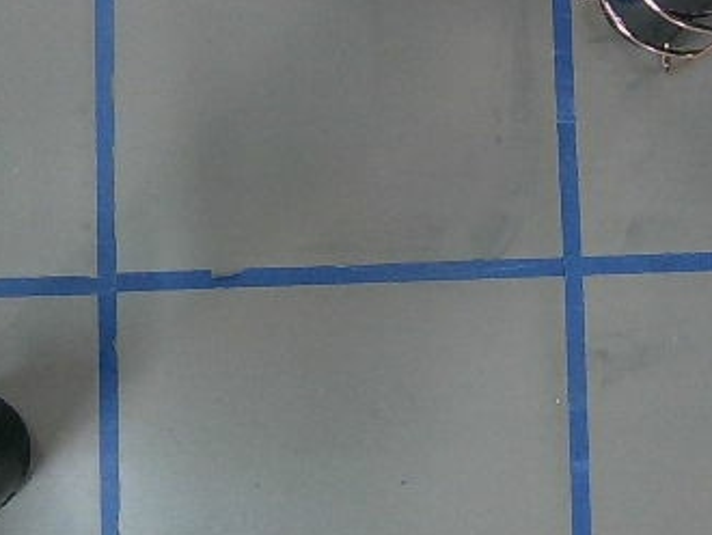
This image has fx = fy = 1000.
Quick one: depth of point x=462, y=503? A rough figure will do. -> approximately 53 cm
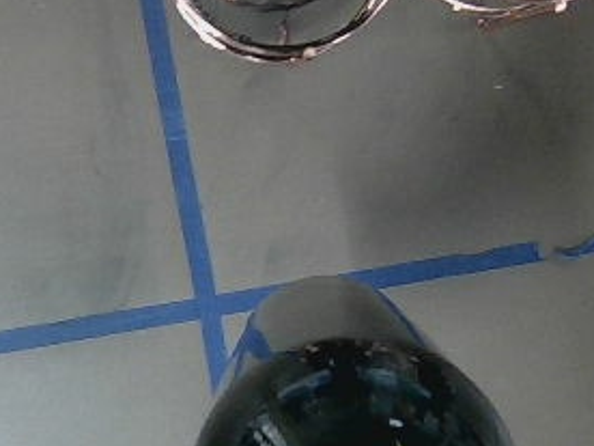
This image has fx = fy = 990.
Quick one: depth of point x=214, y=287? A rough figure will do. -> approximately 45 cm
